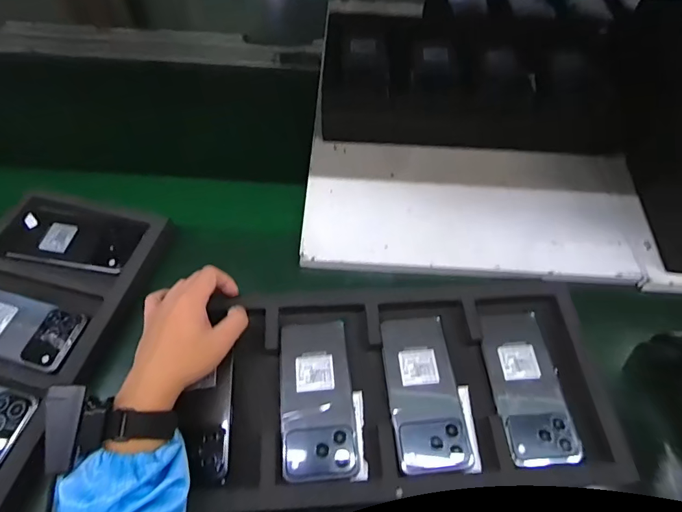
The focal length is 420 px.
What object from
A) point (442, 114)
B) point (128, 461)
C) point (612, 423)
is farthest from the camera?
point (442, 114)

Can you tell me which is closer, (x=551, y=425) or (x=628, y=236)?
(x=551, y=425)

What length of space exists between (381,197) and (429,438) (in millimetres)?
330

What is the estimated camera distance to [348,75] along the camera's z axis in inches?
25.87

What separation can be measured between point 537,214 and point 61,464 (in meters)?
0.607

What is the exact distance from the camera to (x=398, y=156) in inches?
25.75

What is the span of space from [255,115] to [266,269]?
1.280 ft

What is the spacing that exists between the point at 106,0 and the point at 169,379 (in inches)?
58.38

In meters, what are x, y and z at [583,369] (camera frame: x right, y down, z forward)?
(0.261, 0.122, 0.455)

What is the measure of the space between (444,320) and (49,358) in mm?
454

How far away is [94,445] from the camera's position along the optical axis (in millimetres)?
350

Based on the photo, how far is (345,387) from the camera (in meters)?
0.448

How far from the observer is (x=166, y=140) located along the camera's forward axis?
2.433 feet

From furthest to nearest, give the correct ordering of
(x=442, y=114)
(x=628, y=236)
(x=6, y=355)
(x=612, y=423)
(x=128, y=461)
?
1. (x=442, y=114)
2. (x=628, y=236)
3. (x=6, y=355)
4. (x=612, y=423)
5. (x=128, y=461)

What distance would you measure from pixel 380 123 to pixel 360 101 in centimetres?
4.6

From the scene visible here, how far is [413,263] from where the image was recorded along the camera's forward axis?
1.867 feet

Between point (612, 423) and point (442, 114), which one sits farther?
point (442, 114)

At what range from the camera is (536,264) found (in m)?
0.565

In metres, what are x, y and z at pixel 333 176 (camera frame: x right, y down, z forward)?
(-0.011, -0.120, 0.638)

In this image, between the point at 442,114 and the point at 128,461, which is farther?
the point at 442,114

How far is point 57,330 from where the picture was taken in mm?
498

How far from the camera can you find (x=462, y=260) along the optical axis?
571mm

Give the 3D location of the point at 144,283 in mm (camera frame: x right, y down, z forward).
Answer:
(-247, 35, 531)
